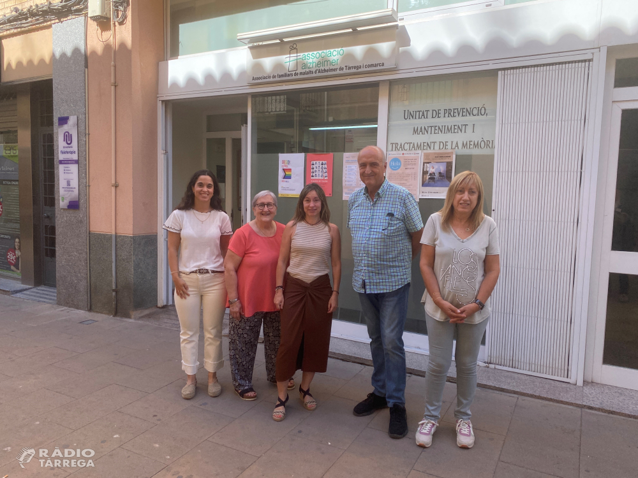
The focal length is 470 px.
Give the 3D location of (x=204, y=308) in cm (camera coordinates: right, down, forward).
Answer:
(-95, 58, 393)

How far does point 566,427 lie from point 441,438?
38.4 inches

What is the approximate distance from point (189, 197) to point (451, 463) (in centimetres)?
272

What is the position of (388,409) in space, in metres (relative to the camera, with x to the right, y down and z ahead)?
(0.54, 1.34, 3.70)

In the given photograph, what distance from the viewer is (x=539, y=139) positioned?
13.3 ft

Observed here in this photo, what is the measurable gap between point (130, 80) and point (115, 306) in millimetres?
2917

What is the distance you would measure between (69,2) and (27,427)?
5587 millimetres

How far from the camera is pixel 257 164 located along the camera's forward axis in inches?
224

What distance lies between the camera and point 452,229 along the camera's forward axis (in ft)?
10.2

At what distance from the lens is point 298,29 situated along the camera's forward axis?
495 cm

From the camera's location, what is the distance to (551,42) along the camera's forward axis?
396cm

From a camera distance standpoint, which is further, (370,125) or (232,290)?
(370,125)

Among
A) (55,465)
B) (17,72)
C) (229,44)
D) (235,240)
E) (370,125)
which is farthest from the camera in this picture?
(17,72)

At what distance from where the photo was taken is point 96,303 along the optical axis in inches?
254

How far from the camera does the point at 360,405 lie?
3.64 m

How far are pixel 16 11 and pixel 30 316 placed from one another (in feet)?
14.8

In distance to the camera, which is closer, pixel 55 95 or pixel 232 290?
pixel 232 290

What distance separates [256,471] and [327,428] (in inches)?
27.2

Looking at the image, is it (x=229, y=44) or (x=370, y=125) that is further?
(x=229, y=44)

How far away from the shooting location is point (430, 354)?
3.23 metres

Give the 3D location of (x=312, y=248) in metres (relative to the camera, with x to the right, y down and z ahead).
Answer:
(-0.04, 0.07, 3.48)

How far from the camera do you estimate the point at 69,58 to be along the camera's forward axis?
6406 millimetres

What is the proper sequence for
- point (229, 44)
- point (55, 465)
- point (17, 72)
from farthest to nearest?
point (17, 72), point (229, 44), point (55, 465)
